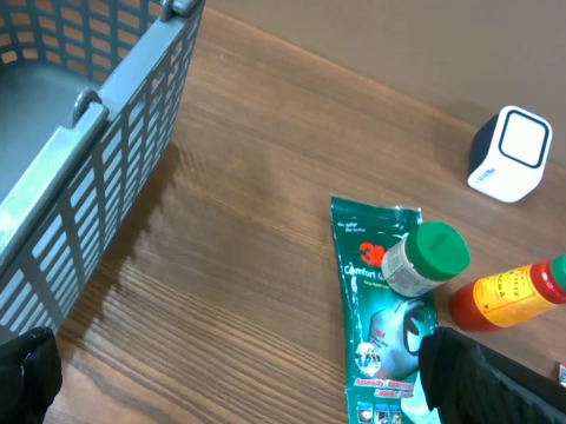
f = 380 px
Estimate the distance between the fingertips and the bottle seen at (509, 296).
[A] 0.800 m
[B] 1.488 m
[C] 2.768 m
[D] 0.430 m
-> D
